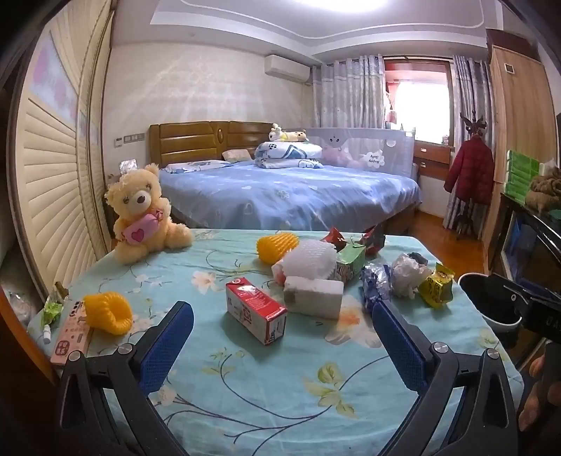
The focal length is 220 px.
[request] Which side of the white foam block at (314, 296) is the teddy bear on in the image, left or right?
[A] right [B] left
[reply] [B] left
[request] For the floral turquoise cloth at (281, 386) to end up at the teddy bear, does it shift right or left?
[A] left [B] right
[reply] [A] left
[request] Which way, closer to the camera or farther from it, must the teddy bear be carried to arrive at the floral turquoise cloth at (281, 386)?
[A] farther [B] closer
[reply] [B] closer
[request] To put the teddy bear at the white foam block at (314, 296), which way in the frame must it move? Select up or down.
[A] up [B] down
[reply] [B] down
[request] Which is it for the red milk carton at (256, 309) to reach the teddy bear: farther from the camera, or closer to it?
[A] closer [B] farther
[reply] [B] farther
